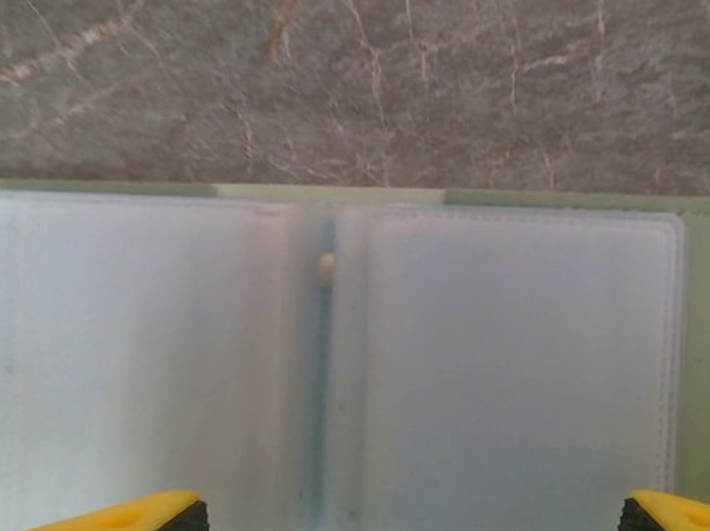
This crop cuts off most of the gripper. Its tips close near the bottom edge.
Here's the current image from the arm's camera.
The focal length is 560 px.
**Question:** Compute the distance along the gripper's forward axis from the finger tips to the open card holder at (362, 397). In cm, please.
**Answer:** 2 cm

